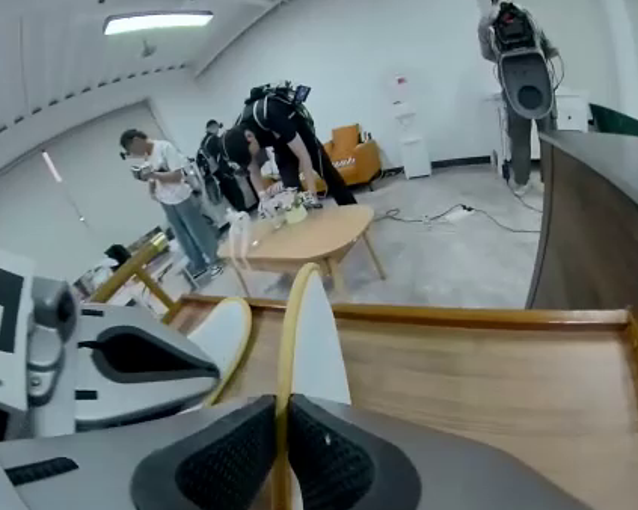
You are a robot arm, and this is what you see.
greater camera distance (the point at (459, 272), the point at (380, 172)):
the point at (380, 172)
depth of the point at (409, 400):
15 cm
the point at (258, 251) or the point at (133, 115) in front:
the point at (258, 251)
more remote of the point at (181, 269) and the point at (189, 144):
the point at (189, 144)
